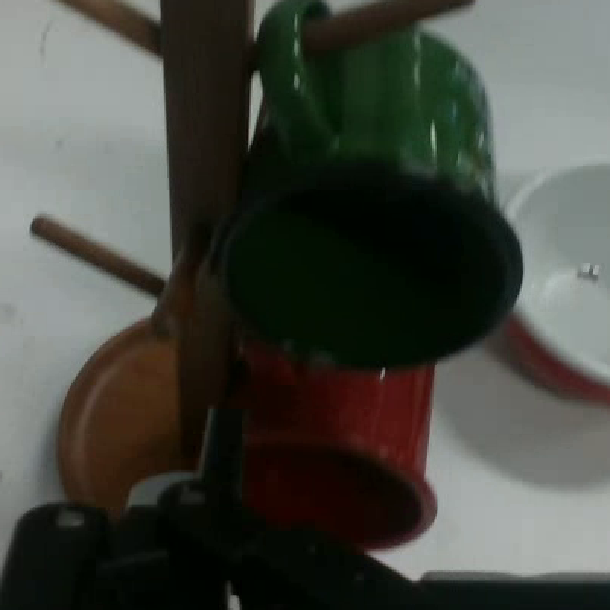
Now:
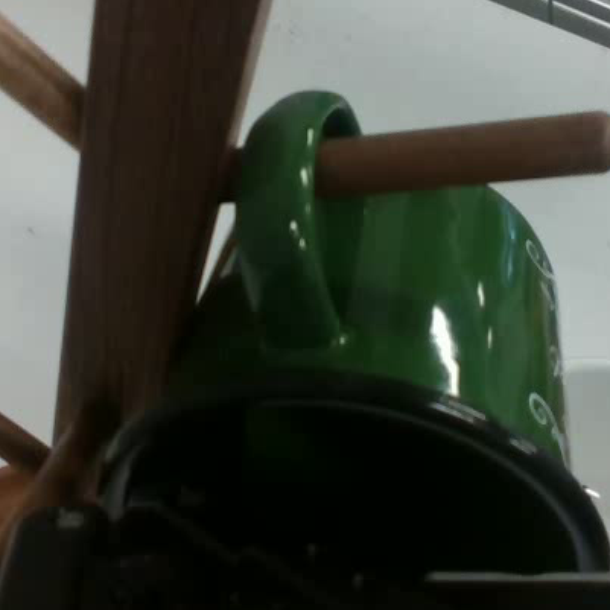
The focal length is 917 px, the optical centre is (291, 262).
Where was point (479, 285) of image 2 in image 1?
[423, 96]
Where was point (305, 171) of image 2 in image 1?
[296, 43]
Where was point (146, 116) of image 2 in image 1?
[197, 30]
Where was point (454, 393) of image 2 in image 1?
[410, 160]
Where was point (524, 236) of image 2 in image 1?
[455, 60]
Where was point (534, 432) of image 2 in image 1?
[465, 176]
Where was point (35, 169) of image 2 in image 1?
[96, 97]
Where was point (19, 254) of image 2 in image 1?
[100, 169]
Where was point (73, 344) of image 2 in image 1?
[177, 189]
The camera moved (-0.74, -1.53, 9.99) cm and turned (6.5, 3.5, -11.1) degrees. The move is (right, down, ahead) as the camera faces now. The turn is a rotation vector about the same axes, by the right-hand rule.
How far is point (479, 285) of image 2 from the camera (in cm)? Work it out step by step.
Same point in image 1: (423, 96)
Lens distortion: small
With the camera's turn undone = (423, 96) rotated by (-6.5, -3.5, 11.1) degrees = (384, 224)
Shift in x = 384 - 479 = -95 px
Pixels from centre = 384 - 291 = 93 px
Depth = (focal length × move right - pixels from centre × move ahead) / shift = (917 × (-0.74) - 93 × 9.99) / (-95) = (-678.58 - 929.07) / (-95) = -1607.65 / (-95) = 16.9 cm
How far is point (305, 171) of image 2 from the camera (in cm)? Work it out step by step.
Same point in image 1: (296, 43)
Lens distortion: small
With the camera's turn undone = (296, 43) rotated by (-6.5, -3.5, 11.1) degrees = (272, 149)
Shift in x = 272 - 305 = -33 px
Pixels from centre = 272 - 291 = -19 px
Depth = (focal length × move right - pixels from centre × move ahead) / shift = (917 × (-0.74) - (-19) × 9.99) / (-33) = (-678.58 - (-189.81)) / (-33) = -488.77 / (-33) = 14.8 cm
